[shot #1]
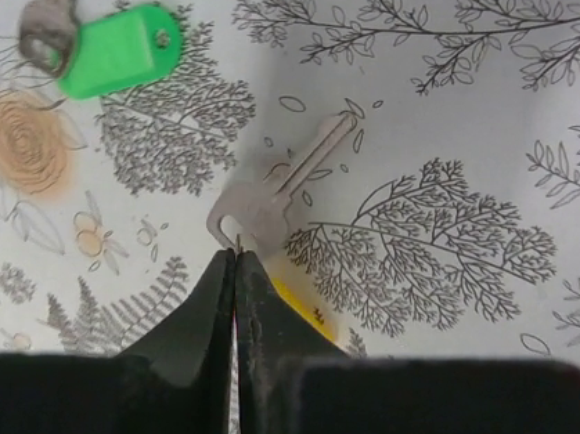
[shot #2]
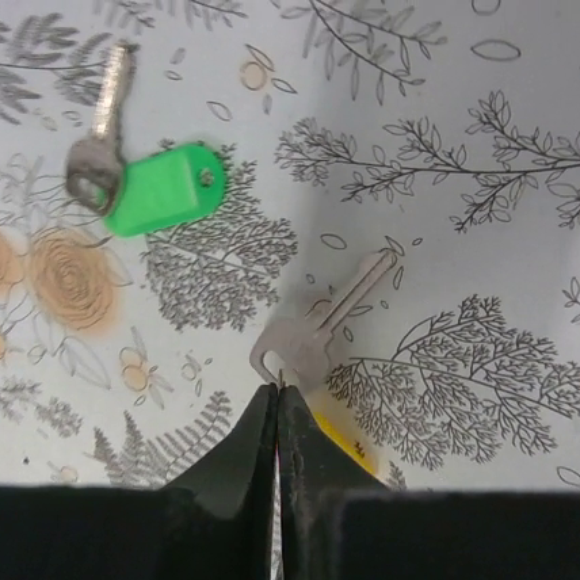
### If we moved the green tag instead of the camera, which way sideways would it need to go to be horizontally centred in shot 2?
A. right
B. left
A

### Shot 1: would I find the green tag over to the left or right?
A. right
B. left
B

